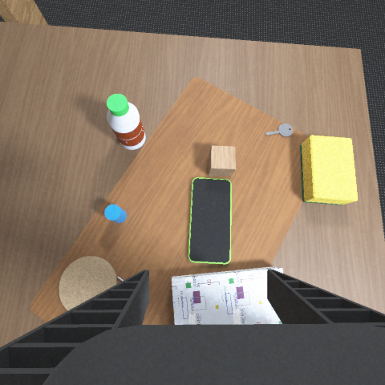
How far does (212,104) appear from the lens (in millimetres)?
477

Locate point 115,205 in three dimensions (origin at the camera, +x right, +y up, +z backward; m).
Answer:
(-0.124, -0.021, -0.377)

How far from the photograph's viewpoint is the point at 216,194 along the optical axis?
42.4 centimetres

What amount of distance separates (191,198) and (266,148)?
0.579ft

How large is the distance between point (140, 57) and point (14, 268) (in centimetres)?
46.5

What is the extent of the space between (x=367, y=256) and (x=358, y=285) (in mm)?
53

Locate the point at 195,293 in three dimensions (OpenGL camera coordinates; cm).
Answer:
(0.5, -15.2, -35.9)

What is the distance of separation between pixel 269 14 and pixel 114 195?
6.069 ft

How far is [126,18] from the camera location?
1586 mm

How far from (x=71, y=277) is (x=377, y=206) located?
0.552 m

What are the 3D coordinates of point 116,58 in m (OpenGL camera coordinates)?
(-0.160, 0.282, -0.495)

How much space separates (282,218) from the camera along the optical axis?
42.7cm

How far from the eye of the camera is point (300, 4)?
5.493 ft

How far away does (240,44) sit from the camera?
51.6 cm

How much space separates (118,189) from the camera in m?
0.427

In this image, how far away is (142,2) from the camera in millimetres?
1624

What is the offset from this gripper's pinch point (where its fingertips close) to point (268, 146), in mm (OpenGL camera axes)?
(138, 133, -341)

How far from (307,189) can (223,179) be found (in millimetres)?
145

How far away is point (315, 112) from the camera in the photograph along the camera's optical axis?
48.3cm
